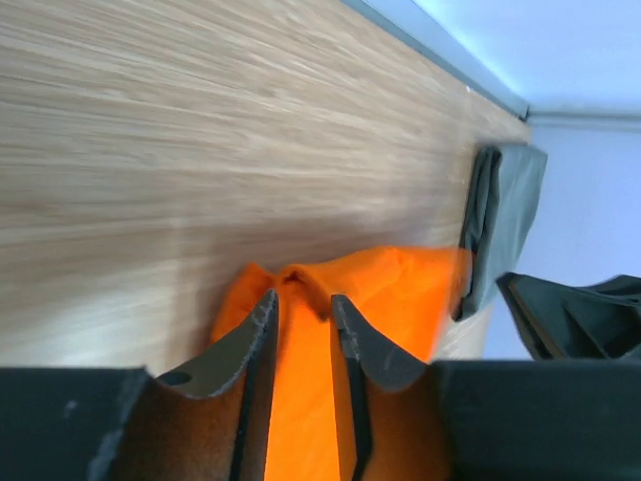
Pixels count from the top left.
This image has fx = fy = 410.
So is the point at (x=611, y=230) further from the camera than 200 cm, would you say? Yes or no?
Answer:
no
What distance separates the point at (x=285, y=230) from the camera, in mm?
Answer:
approx. 212 mm
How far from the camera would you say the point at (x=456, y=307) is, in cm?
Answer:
approx. 48.2 cm
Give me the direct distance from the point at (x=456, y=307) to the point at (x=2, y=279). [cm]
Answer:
approx. 44.9 cm
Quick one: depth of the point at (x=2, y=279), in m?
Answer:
approx. 0.115 m
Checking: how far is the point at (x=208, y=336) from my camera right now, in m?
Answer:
approx. 0.185 m
